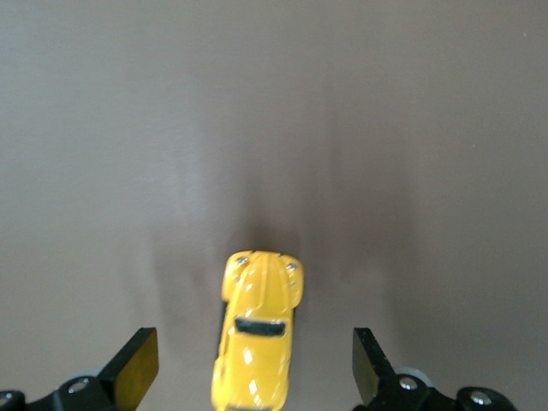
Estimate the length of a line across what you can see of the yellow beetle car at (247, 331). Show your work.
Actual size ≈ 3.8 cm
Opposite edges: (222, 328), (291, 336)
Size in the image = √((291 - 222)² + (336 - 328)²) = 69 px
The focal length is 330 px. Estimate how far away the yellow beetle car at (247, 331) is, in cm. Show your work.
Distance = focal length · actual size / size in the image = 330 · 3.8 / 69 = 18.2 cm
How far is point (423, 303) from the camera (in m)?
0.220
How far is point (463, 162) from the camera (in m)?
0.218
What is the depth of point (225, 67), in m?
0.203
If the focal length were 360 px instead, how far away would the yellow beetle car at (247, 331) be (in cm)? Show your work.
Distance = focal length · actual size / size in the image = 360 · 3.8 / 69 = 19.8 cm
